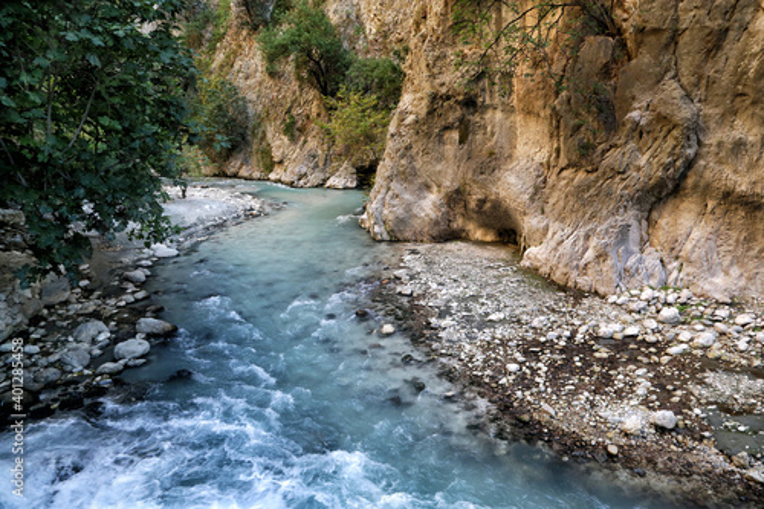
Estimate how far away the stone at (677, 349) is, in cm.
562.1
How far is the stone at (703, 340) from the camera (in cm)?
567.4
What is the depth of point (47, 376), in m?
5.590
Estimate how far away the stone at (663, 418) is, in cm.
440.0
